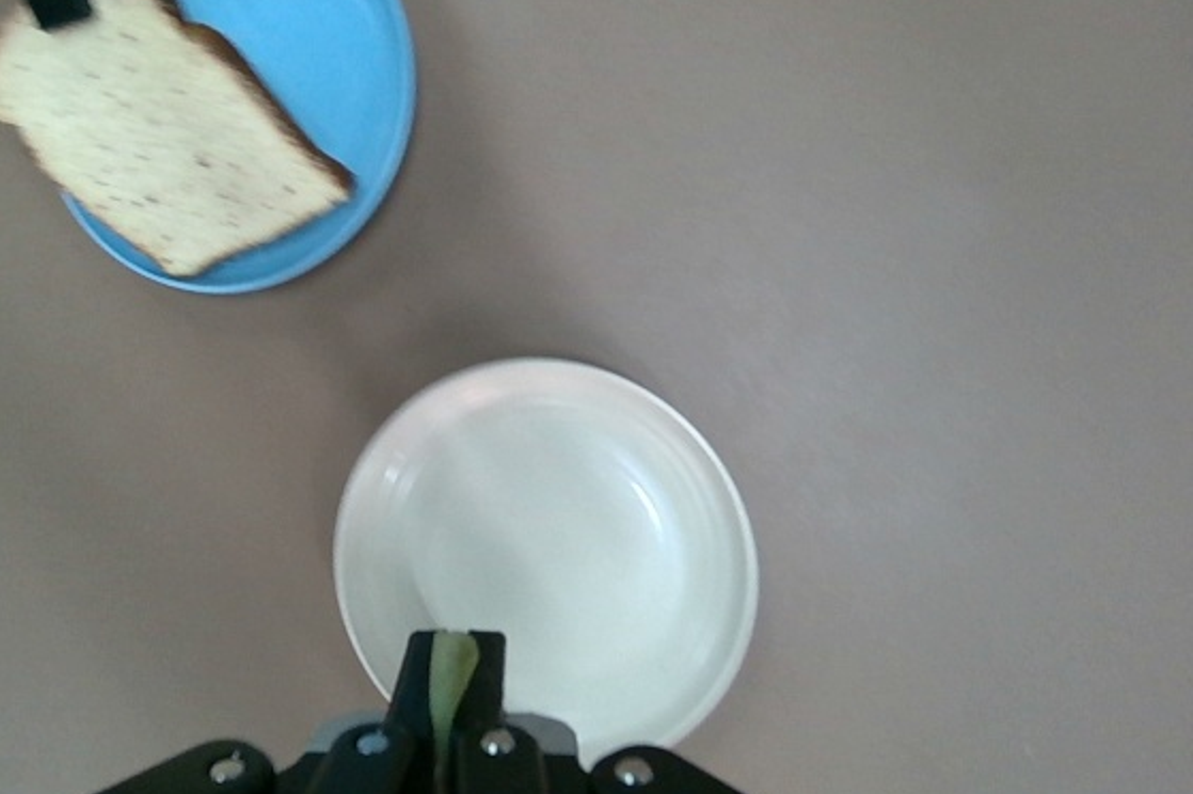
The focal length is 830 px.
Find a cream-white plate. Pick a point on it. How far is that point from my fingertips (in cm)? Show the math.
Where the fingertips would meet: pixel (460, 684), depth ≈ 16.4 cm
Cream-white plate: pixel (536, 502), depth ≈ 40.2 cm
Ahead = object depth - fingertip depth = 40.2 - 16.4 = 23.8 cm
Right of the fingertips ≈ 2.1 cm
Down from the fingertips ≈ -0.2 cm
Straight-line distance = √(ahead² + right² + down²) = √(23.8² + 2.1² + (-0.2)²) = 23.9 cm
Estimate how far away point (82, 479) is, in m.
0.451
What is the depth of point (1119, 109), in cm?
36.1
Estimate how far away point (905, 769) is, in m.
0.385
